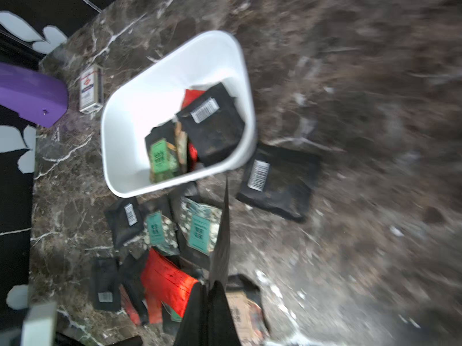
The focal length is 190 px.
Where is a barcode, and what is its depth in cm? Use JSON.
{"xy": [208, 107], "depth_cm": 27.2}
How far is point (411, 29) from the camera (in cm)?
19.8
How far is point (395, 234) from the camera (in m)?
0.191
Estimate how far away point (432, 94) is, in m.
0.187
